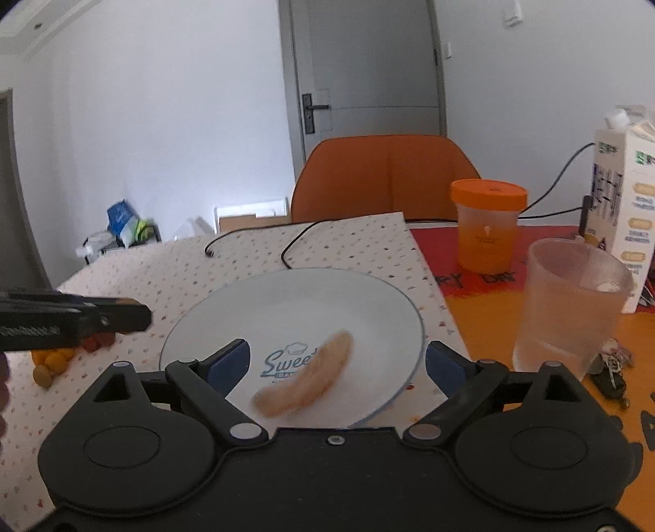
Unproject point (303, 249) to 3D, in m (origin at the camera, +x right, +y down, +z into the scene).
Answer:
(-0.050, -0.032, 0.460)

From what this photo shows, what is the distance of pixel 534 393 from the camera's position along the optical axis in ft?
0.211

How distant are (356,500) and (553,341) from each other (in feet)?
0.618

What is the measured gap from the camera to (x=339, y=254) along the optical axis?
1.424 feet

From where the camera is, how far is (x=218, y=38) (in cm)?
130.0

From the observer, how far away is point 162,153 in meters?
1.599

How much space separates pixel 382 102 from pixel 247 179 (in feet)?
2.926

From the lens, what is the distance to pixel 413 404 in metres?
0.195

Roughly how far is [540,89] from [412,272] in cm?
79.6

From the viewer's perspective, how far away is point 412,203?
2.383 feet

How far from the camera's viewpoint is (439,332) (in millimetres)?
255

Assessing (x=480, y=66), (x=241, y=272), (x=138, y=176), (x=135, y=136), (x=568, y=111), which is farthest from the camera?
(x=138, y=176)

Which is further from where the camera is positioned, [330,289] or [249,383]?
[330,289]

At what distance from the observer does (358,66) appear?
1392 mm

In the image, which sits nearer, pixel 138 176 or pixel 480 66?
pixel 480 66

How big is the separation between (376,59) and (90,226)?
2314 millimetres

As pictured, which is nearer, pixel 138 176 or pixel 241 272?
pixel 241 272

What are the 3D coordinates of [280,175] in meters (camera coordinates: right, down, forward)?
(-0.327, -0.552, 1.687)

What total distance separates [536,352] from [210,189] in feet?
6.132

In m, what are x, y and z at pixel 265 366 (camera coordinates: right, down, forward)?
(-0.058, 0.078, 0.238)

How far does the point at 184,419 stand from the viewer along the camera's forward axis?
5.5 cm

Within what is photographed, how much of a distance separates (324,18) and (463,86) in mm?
846

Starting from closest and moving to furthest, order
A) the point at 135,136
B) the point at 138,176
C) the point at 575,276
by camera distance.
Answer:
1. the point at 575,276
2. the point at 135,136
3. the point at 138,176
